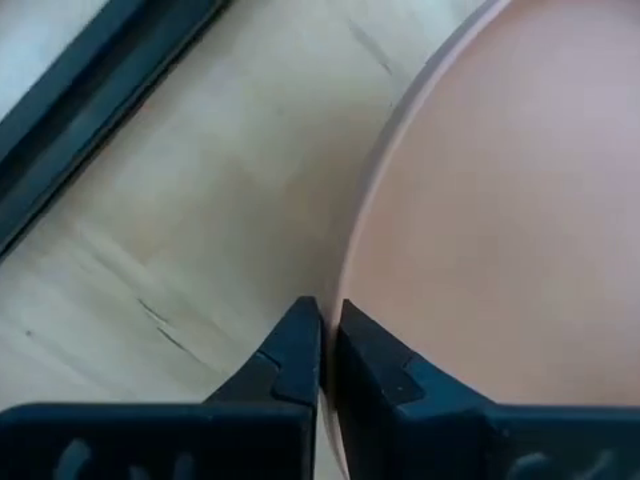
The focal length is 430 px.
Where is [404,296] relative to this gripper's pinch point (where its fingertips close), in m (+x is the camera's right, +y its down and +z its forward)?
(0.021, -0.005, 0.011)

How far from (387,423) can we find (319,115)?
0.11 metres

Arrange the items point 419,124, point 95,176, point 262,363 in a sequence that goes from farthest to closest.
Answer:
point 95,176 → point 419,124 → point 262,363

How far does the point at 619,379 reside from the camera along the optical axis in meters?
0.16

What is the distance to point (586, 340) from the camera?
157 mm

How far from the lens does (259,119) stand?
5.61 inches

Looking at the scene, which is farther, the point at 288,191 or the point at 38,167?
the point at 288,191

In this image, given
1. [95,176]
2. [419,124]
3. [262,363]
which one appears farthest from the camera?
[95,176]

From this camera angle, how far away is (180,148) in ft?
0.46

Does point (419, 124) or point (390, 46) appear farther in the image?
point (390, 46)

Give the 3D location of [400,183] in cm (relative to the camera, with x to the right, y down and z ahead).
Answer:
(2.0, -1.4, 11.1)

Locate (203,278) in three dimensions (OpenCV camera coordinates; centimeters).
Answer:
(-4.1, 1.3, 14.8)

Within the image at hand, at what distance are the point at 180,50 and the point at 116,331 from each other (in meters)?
0.10

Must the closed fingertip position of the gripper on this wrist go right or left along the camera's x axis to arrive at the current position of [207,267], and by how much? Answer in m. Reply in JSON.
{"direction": "left", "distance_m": 0.041}

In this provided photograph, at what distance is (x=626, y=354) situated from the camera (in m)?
0.16

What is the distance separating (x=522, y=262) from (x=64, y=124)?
0.14 meters

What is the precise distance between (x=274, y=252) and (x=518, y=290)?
0.265ft

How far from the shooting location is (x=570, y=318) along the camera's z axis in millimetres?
154

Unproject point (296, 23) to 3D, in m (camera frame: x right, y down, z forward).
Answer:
(-0.008, -0.070, 0.140)

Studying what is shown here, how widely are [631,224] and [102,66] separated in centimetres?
17.5

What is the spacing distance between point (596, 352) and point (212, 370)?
0.450ft

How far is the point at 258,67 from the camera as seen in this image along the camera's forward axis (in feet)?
0.46

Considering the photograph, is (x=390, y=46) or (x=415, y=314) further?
(x=390, y=46)

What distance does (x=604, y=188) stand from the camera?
0.14 meters

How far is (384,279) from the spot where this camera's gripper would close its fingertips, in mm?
19

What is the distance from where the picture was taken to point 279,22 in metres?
0.14

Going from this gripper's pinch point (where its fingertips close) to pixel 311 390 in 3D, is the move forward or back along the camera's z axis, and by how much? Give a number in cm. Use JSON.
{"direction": "back", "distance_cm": 4.8}
